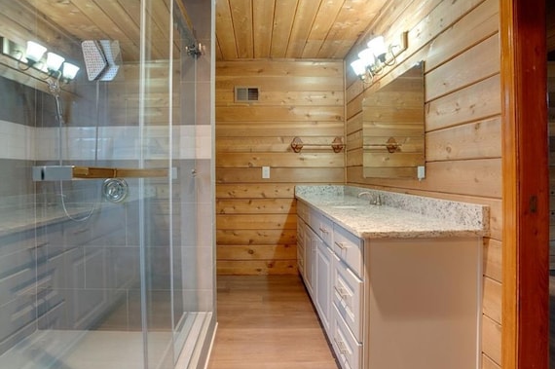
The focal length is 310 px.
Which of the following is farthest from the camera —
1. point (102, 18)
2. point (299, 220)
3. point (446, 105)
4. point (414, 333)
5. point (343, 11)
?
point (299, 220)

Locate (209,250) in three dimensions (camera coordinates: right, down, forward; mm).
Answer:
(-485, 474, 2189)

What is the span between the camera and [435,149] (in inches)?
70.1

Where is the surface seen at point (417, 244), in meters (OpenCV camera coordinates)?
(0.61, 0.27, 1.38)

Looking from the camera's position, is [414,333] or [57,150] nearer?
[414,333]

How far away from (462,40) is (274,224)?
2.39 meters

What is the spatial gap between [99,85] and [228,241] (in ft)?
6.49

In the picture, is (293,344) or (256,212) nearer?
(293,344)

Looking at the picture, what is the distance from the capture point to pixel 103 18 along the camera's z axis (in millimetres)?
1991

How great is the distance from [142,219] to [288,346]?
4.11ft

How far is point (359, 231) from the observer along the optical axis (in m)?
1.35

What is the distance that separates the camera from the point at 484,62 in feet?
4.55

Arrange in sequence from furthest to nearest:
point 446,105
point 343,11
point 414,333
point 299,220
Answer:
point 299,220
point 343,11
point 446,105
point 414,333

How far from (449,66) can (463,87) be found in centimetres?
19

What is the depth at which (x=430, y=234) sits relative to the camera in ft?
4.48

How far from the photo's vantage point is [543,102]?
1227 mm

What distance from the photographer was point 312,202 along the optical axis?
8.73 ft

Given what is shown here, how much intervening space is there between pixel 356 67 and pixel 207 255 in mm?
2092

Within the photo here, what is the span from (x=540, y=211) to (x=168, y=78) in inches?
74.1

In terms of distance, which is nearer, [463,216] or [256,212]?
[463,216]

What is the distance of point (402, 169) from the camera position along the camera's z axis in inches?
84.2

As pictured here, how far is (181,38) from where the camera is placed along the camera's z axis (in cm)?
199

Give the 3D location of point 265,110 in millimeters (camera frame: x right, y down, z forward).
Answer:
(-137, -805, 3400)
